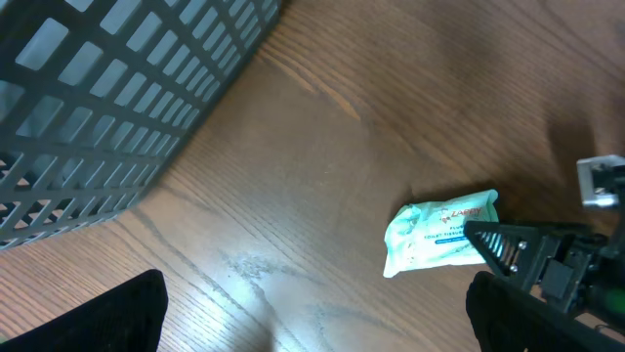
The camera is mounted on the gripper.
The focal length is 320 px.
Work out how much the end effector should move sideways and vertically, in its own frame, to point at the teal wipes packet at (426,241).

12.0 cm to the right, 13.9 cm down

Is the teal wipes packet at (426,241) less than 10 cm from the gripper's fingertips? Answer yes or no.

no

